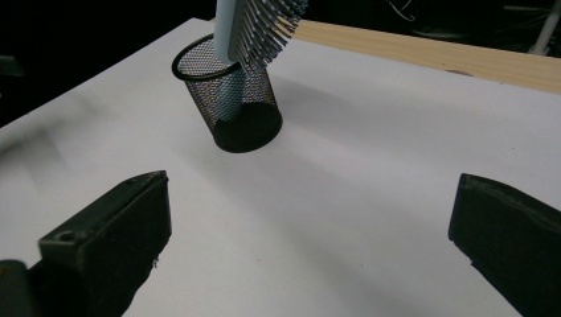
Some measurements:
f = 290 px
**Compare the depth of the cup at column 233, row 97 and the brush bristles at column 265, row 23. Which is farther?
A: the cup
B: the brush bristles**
A

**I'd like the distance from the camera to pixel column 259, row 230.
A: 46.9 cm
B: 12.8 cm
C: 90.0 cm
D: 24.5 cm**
D

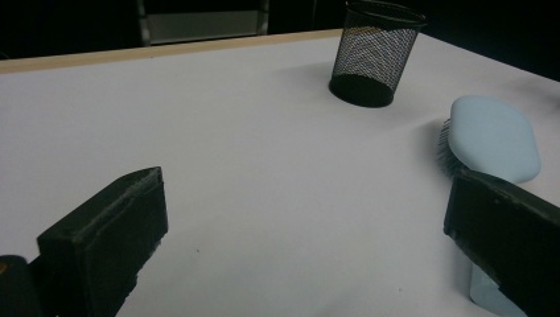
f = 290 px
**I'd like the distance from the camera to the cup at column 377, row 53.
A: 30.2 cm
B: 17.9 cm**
A

